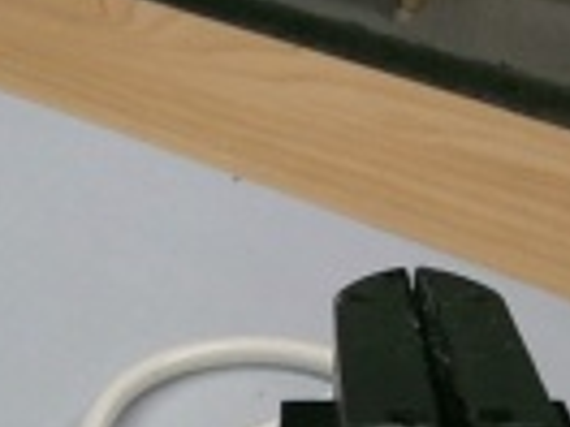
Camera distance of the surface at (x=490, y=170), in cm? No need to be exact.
Roughly 33 cm.
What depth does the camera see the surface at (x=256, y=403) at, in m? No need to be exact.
0.23 m or so.
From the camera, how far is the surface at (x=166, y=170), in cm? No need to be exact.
The camera is 30 cm from the surface at (x=166, y=170).
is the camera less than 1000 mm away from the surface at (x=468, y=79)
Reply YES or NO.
NO
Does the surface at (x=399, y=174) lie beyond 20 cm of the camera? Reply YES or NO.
YES
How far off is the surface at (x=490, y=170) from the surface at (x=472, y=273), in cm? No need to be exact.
~7 cm
